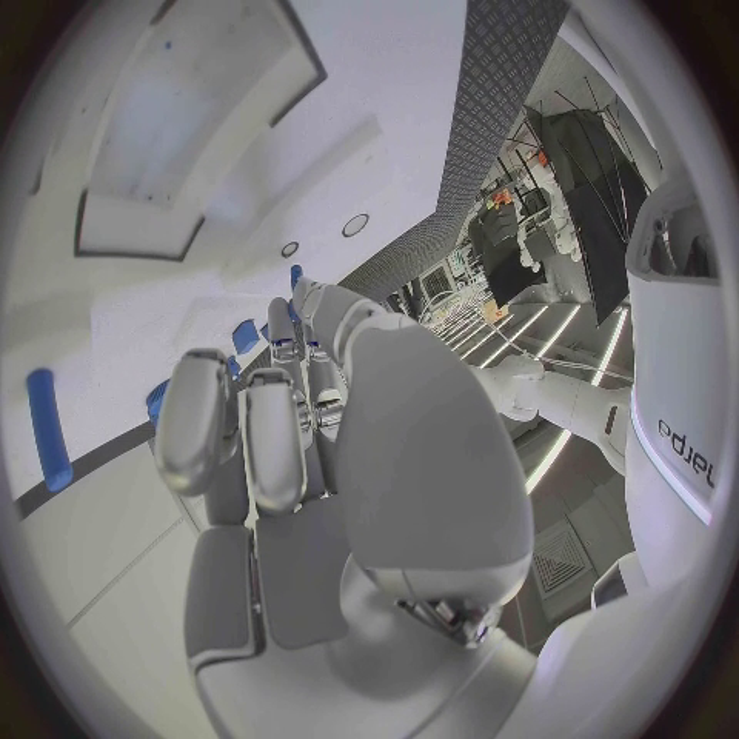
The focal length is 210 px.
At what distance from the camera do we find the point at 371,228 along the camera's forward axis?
0.529ft

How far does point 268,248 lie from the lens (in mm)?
106

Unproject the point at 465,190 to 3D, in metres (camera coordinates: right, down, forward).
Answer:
(0.121, -0.167, 0.188)

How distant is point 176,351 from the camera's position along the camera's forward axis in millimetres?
126

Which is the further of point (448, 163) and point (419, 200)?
point (419, 200)

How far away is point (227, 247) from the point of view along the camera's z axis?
85mm

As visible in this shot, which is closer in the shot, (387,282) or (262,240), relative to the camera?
(262,240)

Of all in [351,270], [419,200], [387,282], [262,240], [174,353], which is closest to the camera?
[262,240]

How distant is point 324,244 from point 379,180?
53 millimetres

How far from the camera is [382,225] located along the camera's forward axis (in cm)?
16.8

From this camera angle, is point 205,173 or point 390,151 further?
point 390,151

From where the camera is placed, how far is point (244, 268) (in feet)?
0.354

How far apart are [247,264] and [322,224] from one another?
1.98 inches

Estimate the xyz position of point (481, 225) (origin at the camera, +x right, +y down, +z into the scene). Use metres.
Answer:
(1.019, -0.985, 1.433)

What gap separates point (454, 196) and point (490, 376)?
29.8 centimetres

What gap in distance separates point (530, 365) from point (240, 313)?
521mm

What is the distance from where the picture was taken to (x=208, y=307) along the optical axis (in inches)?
4.51

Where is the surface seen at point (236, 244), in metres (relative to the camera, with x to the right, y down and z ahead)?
(-0.065, -0.052, 0.088)

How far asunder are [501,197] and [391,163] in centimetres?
185.0

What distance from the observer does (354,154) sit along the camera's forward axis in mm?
82

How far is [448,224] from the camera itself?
0.279m

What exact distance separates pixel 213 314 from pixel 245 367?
0.727ft

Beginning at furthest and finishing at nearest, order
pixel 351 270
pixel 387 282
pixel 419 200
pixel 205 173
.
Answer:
1. pixel 387 282
2. pixel 351 270
3. pixel 419 200
4. pixel 205 173
